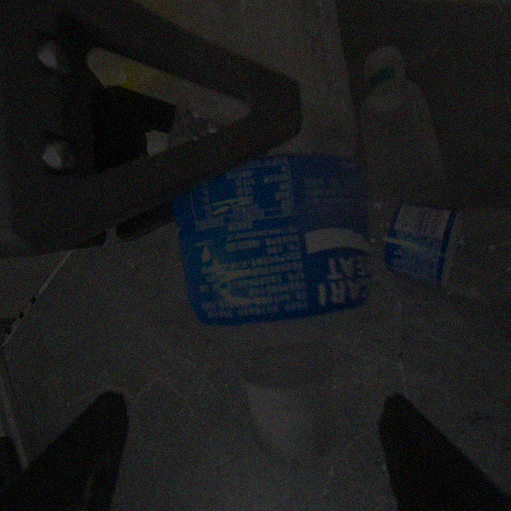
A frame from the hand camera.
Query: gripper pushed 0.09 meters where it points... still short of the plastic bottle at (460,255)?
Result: Yes.
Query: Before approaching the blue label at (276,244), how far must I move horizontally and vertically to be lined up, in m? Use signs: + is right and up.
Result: [+0.007, +0.043]
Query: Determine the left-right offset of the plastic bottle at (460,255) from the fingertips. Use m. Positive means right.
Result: +0.147
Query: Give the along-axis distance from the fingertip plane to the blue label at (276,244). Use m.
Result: 0.015
